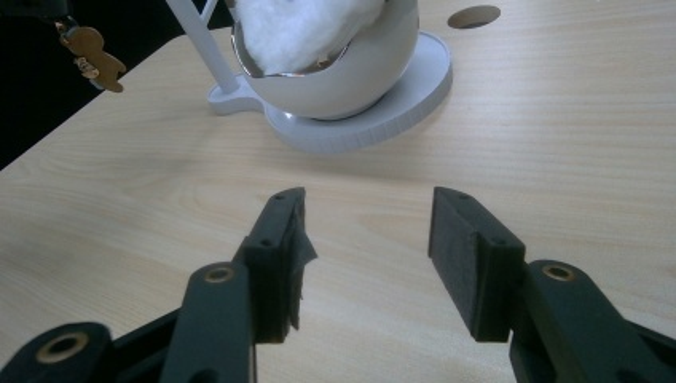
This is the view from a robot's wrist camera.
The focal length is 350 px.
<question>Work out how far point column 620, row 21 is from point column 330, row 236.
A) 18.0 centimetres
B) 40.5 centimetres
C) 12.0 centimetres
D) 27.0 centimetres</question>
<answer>D)</answer>
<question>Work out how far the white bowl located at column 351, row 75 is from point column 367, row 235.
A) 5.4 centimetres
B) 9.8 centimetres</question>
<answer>B)</answer>
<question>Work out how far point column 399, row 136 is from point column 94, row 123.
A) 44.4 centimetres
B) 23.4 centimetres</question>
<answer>A)</answer>
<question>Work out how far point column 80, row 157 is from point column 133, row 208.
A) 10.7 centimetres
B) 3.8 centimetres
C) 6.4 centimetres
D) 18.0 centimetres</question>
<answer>D)</answer>
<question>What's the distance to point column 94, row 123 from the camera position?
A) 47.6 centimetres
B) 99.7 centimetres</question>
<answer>A)</answer>
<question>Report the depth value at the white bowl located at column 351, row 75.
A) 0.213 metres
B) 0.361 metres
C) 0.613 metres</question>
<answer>A)</answer>
